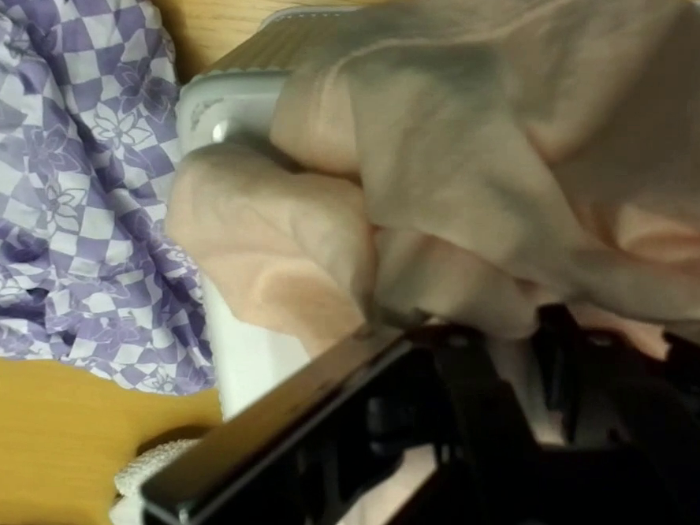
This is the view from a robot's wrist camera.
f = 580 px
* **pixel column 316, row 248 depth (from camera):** 14.9 centimetres.
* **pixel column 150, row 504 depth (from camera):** 8.1 centimetres.
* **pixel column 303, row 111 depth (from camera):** 15.9 centimetres.
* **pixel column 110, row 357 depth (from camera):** 39.7 centimetres.
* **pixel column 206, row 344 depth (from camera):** 37.7 centimetres.
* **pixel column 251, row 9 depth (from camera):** 31.4 centimetres.
